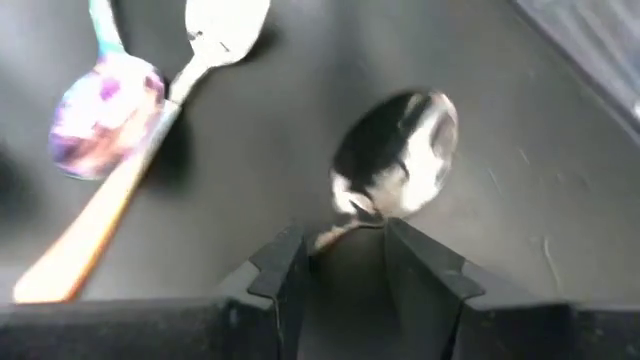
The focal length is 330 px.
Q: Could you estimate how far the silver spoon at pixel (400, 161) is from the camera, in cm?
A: ~12.6 centimeters
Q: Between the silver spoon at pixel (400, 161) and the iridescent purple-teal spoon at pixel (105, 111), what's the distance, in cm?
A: ~11.8 centimeters
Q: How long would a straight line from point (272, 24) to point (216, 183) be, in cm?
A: ~7.8 centimeters
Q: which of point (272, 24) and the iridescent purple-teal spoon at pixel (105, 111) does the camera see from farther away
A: Point (272, 24)
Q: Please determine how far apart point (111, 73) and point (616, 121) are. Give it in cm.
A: ~20.3 centimeters
